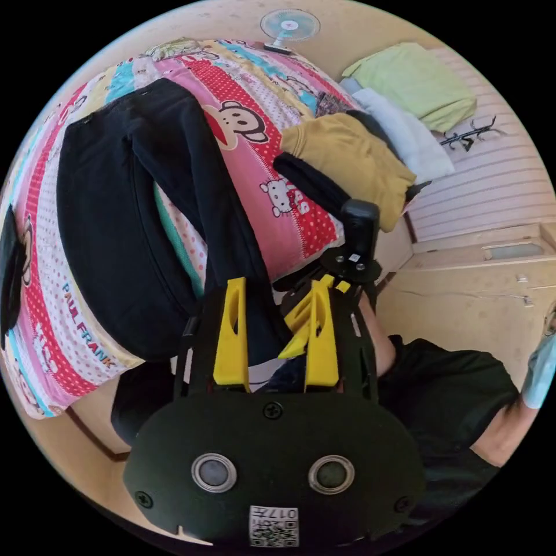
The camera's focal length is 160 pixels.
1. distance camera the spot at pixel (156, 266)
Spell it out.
two hundred twelve millimetres
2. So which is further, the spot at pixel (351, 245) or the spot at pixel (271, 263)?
the spot at pixel (271, 263)
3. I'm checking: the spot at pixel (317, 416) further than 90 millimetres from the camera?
no
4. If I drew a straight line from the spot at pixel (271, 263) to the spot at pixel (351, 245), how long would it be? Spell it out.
one hundred seventy-two millimetres
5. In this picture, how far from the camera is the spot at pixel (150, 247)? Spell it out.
two hundred three millimetres
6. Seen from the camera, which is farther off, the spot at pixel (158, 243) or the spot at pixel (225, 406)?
the spot at pixel (158, 243)
